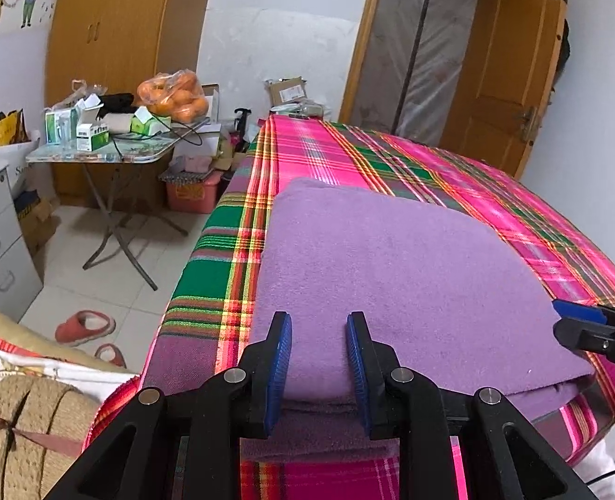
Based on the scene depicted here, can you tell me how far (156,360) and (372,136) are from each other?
641 mm

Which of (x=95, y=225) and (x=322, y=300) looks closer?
(x=322, y=300)

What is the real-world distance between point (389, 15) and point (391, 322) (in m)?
2.176

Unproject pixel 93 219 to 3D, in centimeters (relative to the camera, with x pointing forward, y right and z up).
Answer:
(129.9, -121.8, 16.5)

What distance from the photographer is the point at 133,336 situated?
0.835 meters

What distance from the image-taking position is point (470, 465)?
0.165 feet

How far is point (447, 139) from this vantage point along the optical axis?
6.026ft

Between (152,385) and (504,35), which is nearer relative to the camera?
(152,385)

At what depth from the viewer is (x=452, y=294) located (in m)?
0.139

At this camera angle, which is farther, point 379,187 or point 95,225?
point 95,225

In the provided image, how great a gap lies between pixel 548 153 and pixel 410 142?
105.3cm

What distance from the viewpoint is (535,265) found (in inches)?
10.40

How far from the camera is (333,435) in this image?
0.090 meters

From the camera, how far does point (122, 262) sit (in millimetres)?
1103

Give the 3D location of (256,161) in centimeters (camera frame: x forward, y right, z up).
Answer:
(34.5, -6.5, 11.0)

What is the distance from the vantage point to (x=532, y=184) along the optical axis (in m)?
1.167

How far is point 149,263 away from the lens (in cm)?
114.1

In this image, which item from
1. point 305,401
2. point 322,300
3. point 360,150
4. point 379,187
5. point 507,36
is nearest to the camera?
point 305,401

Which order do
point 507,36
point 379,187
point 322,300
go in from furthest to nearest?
point 507,36, point 379,187, point 322,300

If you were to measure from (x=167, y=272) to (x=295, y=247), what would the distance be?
3.725ft

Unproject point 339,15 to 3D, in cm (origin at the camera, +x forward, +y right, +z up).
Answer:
(128.2, 16.9, 139.2)

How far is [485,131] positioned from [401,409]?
5.710 ft

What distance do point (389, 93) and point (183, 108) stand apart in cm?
149.2
